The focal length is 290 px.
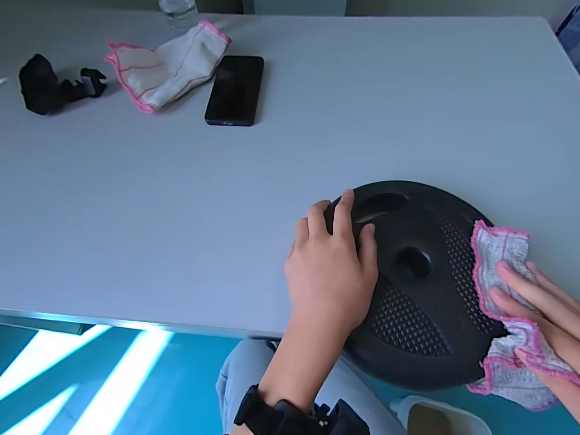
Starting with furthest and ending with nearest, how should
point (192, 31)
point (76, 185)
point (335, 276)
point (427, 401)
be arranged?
point (76, 185), point (427, 401), point (192, 31), point (335, 276)

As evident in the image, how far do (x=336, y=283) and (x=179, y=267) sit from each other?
1.323 meters

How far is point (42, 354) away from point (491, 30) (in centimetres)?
155.4

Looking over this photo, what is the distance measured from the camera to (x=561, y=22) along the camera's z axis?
1.303 m

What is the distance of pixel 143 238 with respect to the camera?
1.254 meters

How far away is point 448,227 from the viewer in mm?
296

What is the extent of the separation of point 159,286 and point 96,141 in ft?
2.607

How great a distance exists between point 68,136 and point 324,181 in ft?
2.526

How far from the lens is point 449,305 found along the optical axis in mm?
256

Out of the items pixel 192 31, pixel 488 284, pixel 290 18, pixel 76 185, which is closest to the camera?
pixel 488 284

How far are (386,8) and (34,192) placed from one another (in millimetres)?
1759

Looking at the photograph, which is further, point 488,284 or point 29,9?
point 29,9

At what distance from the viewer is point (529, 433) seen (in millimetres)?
672

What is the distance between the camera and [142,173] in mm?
1170

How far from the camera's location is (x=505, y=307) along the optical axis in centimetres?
24.5

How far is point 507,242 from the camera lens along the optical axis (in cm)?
27.2

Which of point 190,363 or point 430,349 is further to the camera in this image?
point 190,363

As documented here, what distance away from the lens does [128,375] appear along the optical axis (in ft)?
3.065

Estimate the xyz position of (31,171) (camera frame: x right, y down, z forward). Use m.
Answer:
(-0.700, -0.126, 0.776)

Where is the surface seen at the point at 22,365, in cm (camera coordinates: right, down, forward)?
(-90.8, 50.2, 97.3)

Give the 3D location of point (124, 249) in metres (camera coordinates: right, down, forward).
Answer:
(-0.692, 0.135, 1.199)

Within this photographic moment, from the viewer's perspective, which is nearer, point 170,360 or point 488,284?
point 488,284

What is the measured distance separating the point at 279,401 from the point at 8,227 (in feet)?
3.268
